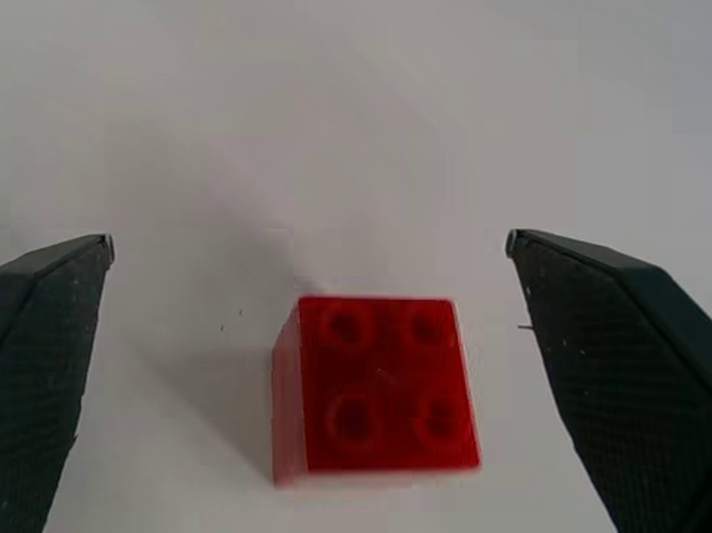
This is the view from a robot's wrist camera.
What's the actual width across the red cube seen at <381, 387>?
Around 3.9 cm, I'd say.
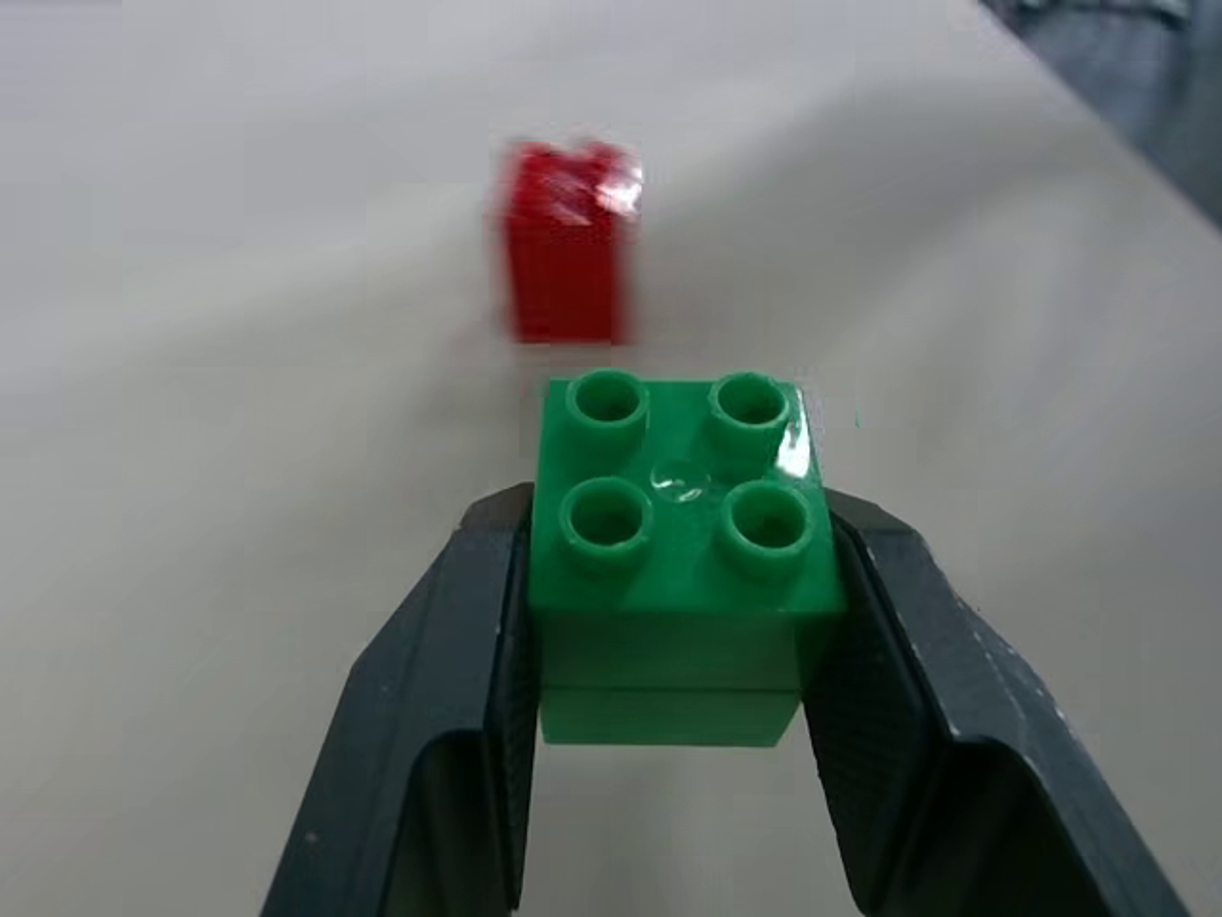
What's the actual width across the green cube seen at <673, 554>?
Around 3.1 cm, I'd say.
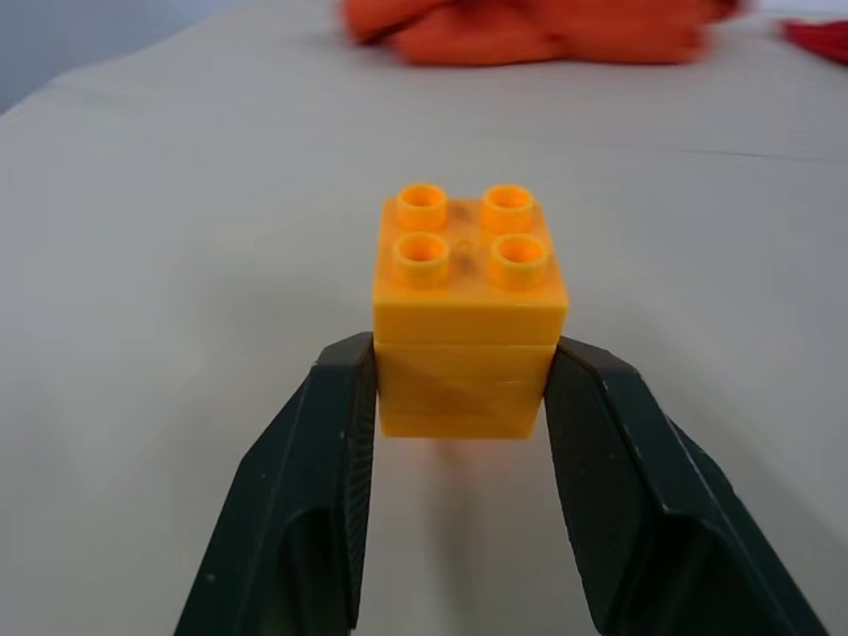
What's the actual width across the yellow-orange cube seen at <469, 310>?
Around 3.1 cm, I'd say.
